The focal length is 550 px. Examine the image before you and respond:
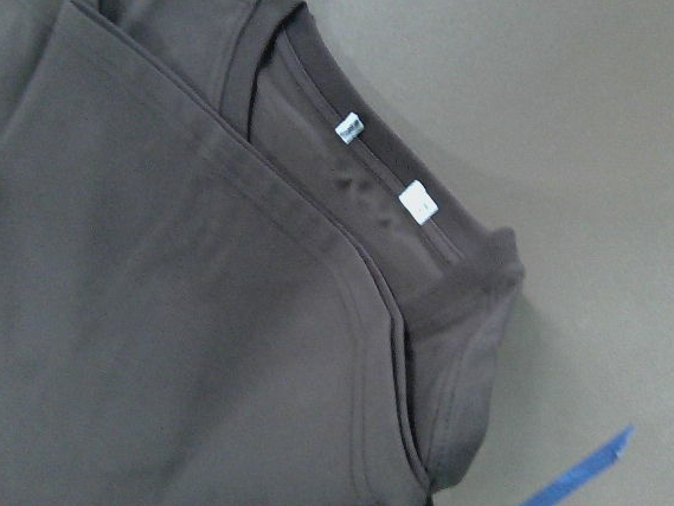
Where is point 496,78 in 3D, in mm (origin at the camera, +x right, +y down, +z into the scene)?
(77, -83, 260)

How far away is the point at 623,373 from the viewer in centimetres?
26.0

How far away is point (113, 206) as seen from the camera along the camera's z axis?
0.301 meters

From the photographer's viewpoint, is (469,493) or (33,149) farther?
(33,149)

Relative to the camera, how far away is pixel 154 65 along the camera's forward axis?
28.9cm

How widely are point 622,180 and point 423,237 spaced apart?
0.097m

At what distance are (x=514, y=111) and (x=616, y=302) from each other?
0.340 ft

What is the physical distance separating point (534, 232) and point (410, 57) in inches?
4.14

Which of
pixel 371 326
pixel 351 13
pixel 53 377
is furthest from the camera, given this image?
pixel 53 377

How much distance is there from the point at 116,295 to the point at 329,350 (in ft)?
0.406

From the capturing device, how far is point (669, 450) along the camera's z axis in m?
0.255

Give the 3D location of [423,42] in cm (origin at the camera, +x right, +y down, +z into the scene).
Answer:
(4.2, -10.3, 26.6)

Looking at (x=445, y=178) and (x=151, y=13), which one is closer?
(x=445, y=178)

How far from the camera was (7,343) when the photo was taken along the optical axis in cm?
31.2

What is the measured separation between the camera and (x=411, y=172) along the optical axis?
10.18 inches

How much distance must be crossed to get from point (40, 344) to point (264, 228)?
0.145 m

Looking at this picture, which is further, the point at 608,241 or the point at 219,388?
the point at 219,388

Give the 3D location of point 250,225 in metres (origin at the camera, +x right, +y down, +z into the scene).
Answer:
(-0.044, -0.014, 0.282)

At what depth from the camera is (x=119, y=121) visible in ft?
0.974

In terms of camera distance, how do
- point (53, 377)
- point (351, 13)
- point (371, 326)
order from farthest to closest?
point (53, 377), point (351, 13), point (371, 326)

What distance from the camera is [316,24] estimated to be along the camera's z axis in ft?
0.904

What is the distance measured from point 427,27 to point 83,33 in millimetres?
182

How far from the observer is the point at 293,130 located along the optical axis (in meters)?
0.273
